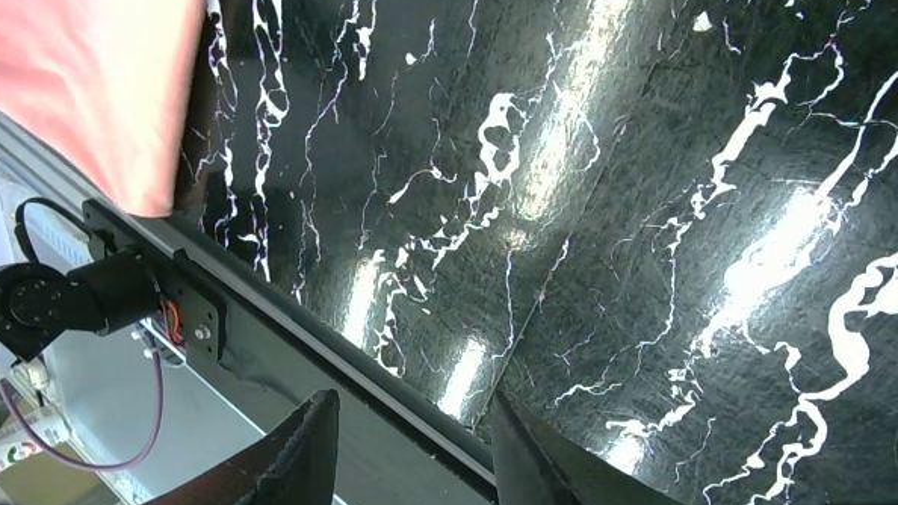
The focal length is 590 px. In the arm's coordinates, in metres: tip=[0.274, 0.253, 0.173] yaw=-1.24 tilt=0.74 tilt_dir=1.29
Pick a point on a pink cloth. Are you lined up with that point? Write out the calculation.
Pink cloth: at (79, 41)
Going straight down, the gripper lands at: (632, 231)
Gap right in the picture ≈ -0.393 m
Gap up in the picture ≈ 0.075 m
Picture right, in the arm's axes = (cos(yaw), sin(yaw)) = (cos(-1.24), sin(-1.24)) = (0.325, -0.946)
Picture up, in the arm's axes = (-sin(yaw), cos(yaw)) = (0.946, 0.325)
Move = gap right × picture right + gap up × picture up = -0.393 × (0.325, -0.946) + 0.075 × (0.946, 0.325) = (-0.057, 0.396) m
Target = tip + move = (0.274, 0.253) + (-0.057, 0.396) = (0.217, 0.649) m
Distance to move = √((-0.057)² + 0.396²) = 0.400 m
Lined up (within 0.02 m)? 0.400 ≥ 0.02, so no
